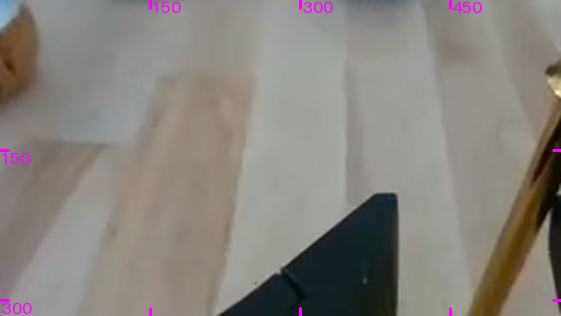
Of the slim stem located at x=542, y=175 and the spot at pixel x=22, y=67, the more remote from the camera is the spot at pixel x=22, y=67.
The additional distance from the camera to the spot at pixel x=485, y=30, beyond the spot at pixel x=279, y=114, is 6.2 cm.
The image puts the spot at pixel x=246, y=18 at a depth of 35.6 cm.
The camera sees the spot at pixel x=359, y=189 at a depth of 27.3 cm.
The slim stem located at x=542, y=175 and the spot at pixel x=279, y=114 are 21.6 cm apart.
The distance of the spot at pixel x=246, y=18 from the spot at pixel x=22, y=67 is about 11.5 cm.
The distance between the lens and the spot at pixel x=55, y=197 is 26.4 cm.
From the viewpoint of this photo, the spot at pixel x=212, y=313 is 23.1 cm away.
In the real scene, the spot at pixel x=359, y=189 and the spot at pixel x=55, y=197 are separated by 11.7 cm, point to point.
